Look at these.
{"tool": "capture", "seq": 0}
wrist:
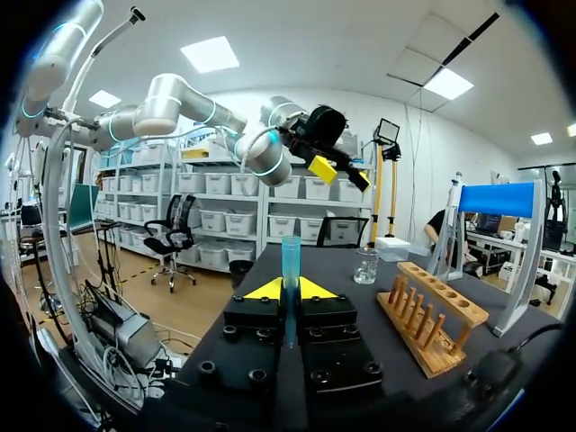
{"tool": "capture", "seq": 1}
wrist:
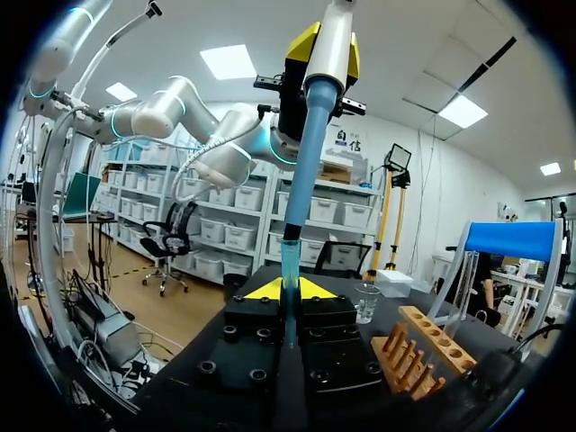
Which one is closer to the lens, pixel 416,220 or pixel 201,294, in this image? pixel 201,294
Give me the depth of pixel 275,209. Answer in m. 2.00 m
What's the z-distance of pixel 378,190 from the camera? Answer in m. 1.92 m
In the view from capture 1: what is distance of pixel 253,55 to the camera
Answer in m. 1.58 m
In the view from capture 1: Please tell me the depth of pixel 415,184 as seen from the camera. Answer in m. 2.30 m
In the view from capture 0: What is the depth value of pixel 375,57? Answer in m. 1.48 m
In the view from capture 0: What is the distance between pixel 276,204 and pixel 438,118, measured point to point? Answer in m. 3.14 m
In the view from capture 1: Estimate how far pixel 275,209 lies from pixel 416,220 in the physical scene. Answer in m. 1.98 m
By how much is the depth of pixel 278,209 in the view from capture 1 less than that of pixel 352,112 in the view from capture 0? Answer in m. 0.42 m
